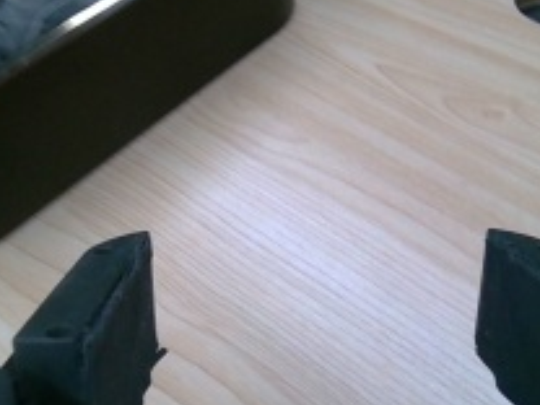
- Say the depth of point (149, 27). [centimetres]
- Around 24.2 cm.
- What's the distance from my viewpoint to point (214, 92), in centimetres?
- I'd say 28.5 cm.
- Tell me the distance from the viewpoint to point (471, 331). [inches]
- Depth: 7.7 in.
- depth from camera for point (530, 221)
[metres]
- That's 0.222 m.
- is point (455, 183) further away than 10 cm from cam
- yes
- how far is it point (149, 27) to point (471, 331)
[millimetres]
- ~177 mm
